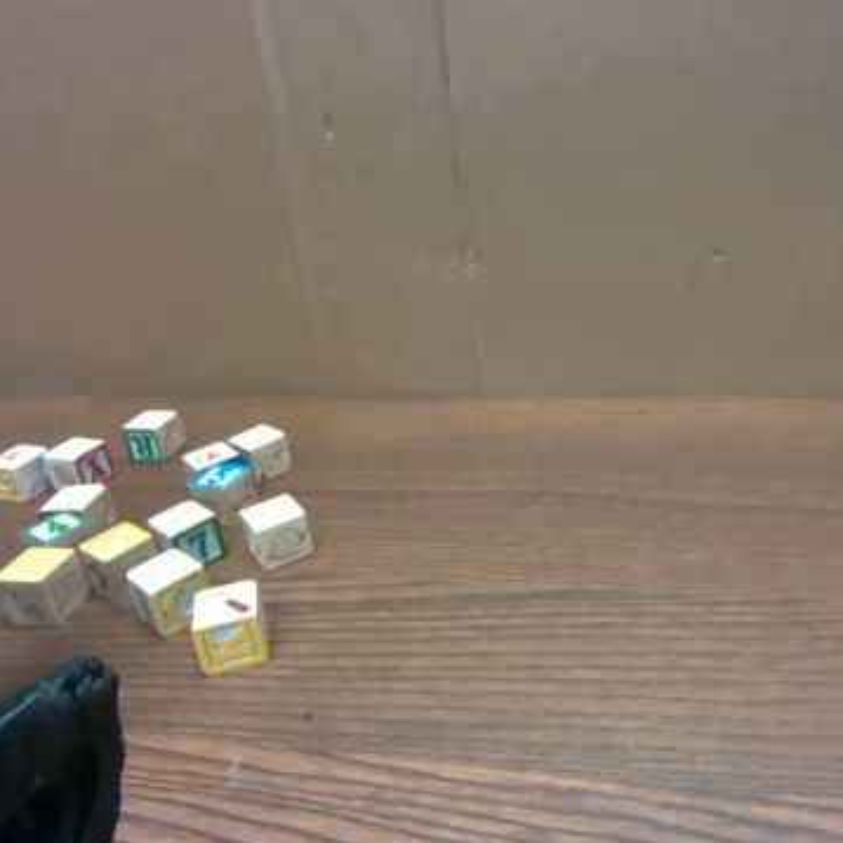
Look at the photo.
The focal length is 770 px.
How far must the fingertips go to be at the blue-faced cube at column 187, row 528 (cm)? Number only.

39.5

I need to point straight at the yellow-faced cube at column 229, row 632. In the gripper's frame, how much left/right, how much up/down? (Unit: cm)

left 13.9; down 17.2

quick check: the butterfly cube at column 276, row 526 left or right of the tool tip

left

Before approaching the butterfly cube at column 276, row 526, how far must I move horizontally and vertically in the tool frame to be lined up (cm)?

left 14.1; down 16.7

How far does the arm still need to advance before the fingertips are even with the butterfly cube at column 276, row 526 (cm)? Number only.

30.2

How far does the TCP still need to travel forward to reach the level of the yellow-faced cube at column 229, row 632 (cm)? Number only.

21.7

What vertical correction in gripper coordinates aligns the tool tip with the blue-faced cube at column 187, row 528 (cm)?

down 16.8

